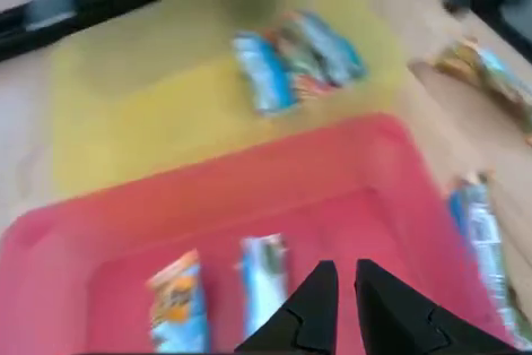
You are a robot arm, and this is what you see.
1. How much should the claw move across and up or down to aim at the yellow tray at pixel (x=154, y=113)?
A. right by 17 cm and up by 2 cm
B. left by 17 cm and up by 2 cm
B
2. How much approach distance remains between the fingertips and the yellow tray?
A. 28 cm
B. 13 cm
A
